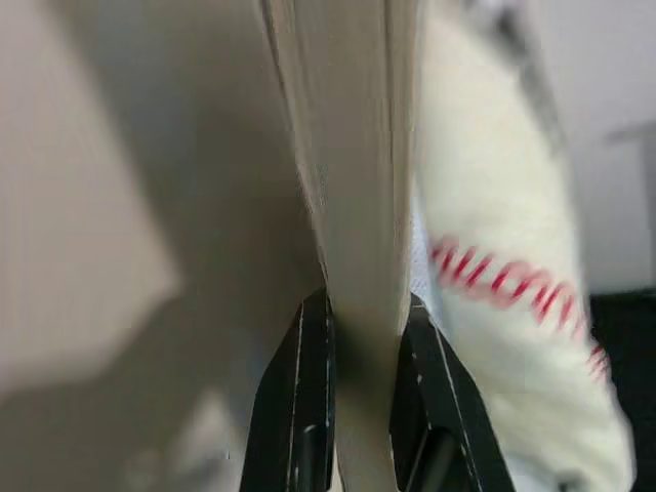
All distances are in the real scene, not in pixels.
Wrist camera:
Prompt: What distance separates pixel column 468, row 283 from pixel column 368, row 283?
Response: 7.3 in

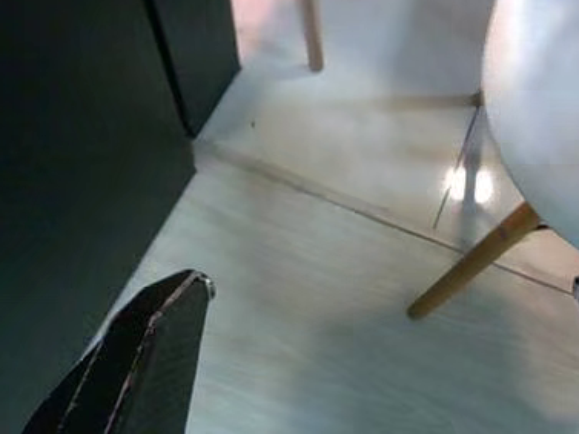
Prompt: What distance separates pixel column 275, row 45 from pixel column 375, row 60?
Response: 6.1 in

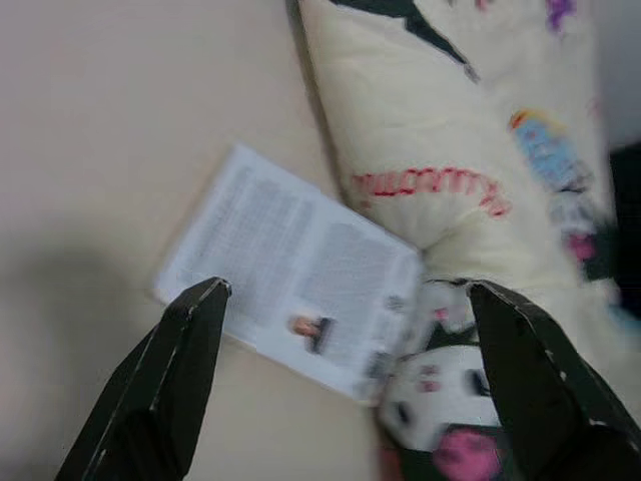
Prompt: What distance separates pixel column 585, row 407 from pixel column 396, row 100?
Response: 12.6 in

